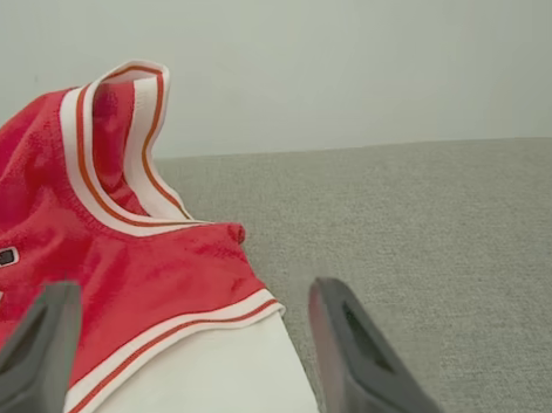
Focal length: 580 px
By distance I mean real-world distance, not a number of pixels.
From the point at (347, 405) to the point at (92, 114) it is 26.0 cm.
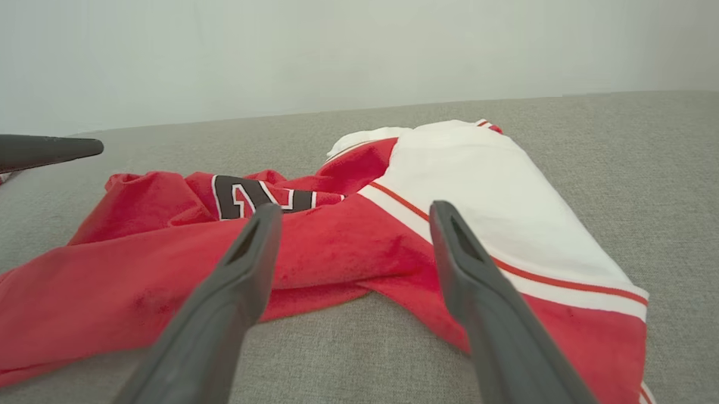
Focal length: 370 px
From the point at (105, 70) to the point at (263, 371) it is 77.1 cm.
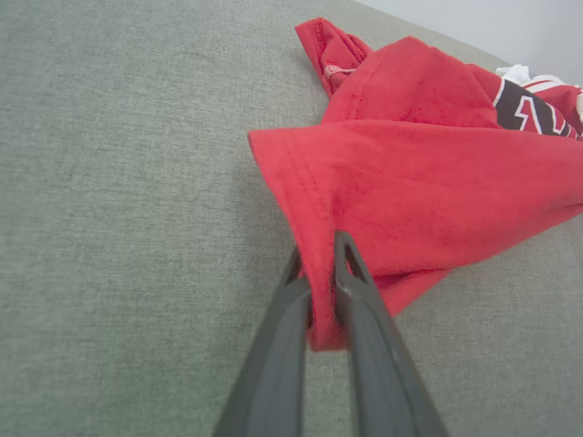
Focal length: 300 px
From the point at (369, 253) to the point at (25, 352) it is 12.9 cm.
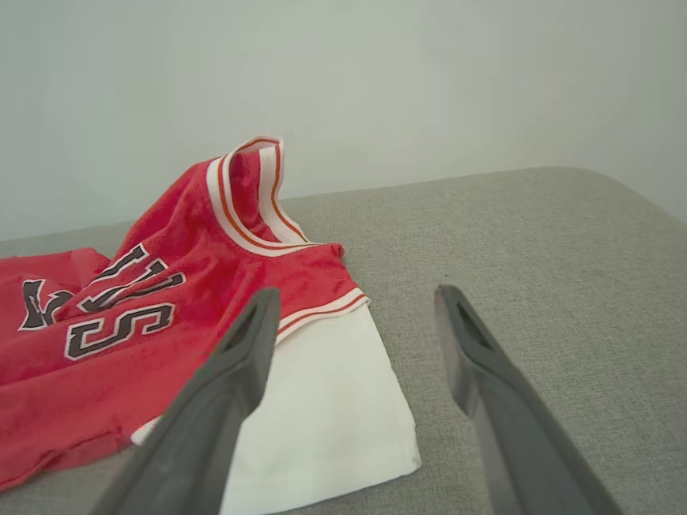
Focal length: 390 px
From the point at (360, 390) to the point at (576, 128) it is 60.9 cm.
